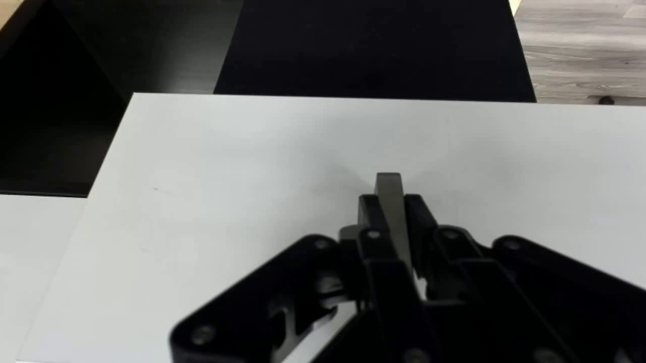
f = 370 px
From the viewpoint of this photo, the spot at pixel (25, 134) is 57.4 cm away.
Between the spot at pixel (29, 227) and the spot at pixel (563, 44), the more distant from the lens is the spot at pixel (563, 44).
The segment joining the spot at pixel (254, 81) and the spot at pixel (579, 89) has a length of 212.5 cm.
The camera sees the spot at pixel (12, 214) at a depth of 39.5 cm.
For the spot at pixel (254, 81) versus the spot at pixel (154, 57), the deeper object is the spot at pixel (154, 57).
